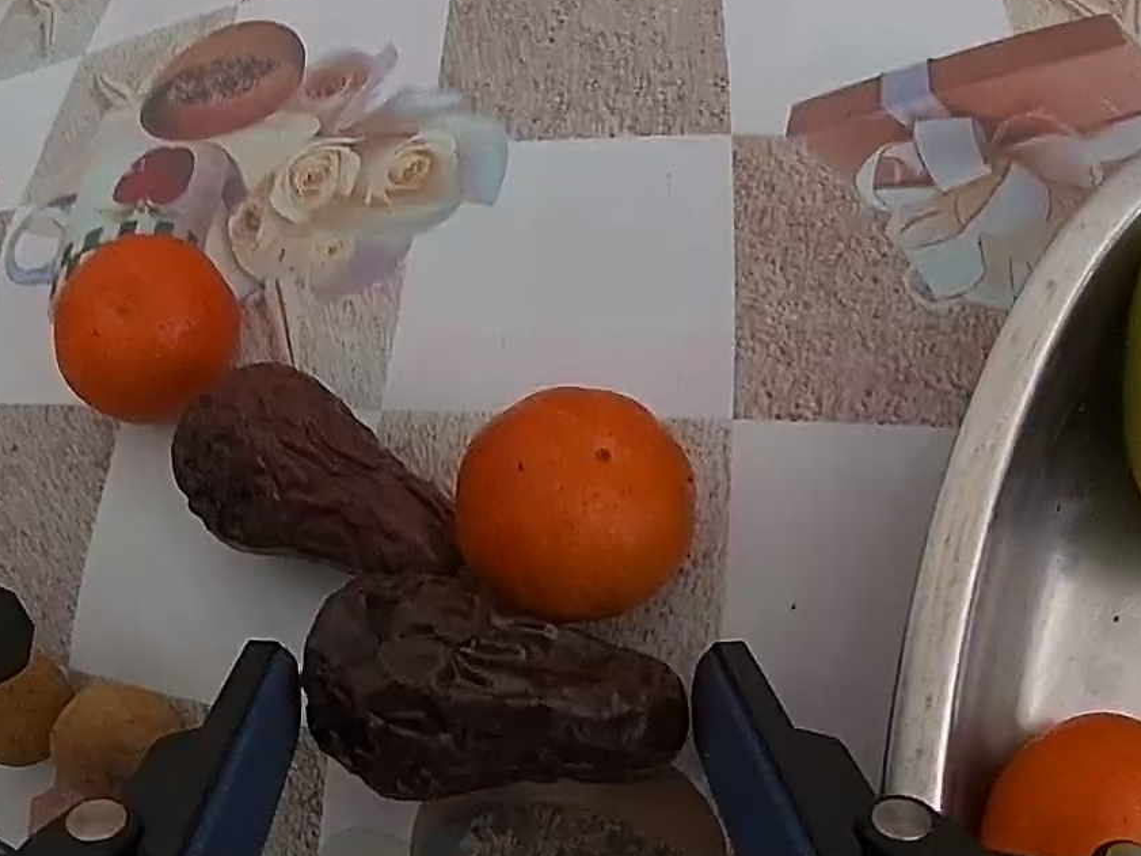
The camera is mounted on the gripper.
length of the dark wrinkled fruit at (436,691) - 2.0 inches
the dark wrinkled fruit at (436,691) depth (from camera) - 4.1 inches
